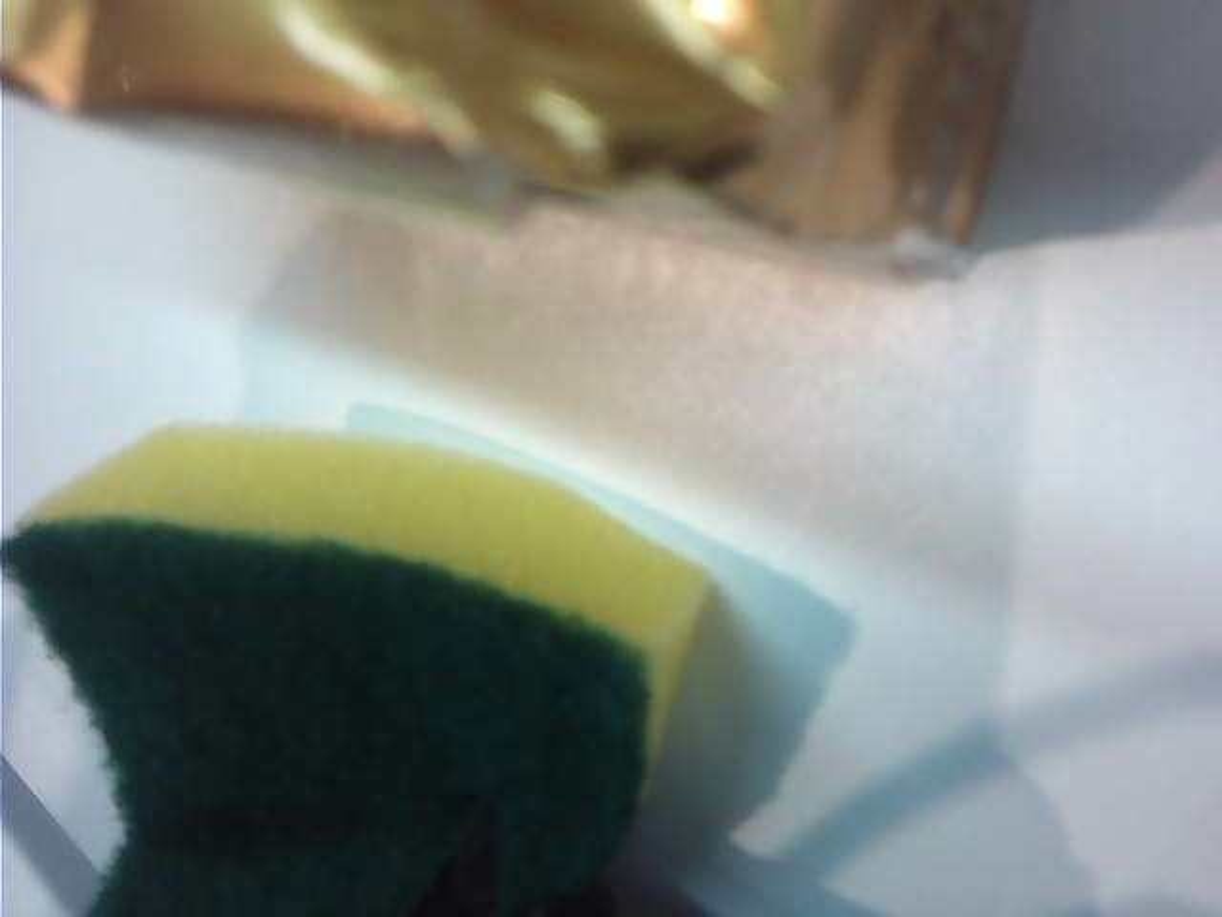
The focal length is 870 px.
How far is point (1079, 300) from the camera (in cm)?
6.5
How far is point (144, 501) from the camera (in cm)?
9.5
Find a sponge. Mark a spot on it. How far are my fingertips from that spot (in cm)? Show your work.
Where the fingertips would meet: at (540, 794), depth ≈ 9.6 cm
Sponge: at (350, 654), depth ≈ 8.9 cm
Forward = object depth - fingertip depth = 8.9 - 9.6 = -0.7 cm
Right of the fingertips ≈ -1.9 cm
Down from the fingertips ≈ -1.7 cm
Total distance = sqrt(forward^2 + right^2 + down^2) = sqrt((-0.7)^2 + (-1.9)^2 + (-1.7)^2) = 2.6 cm
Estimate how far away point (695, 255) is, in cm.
8.2
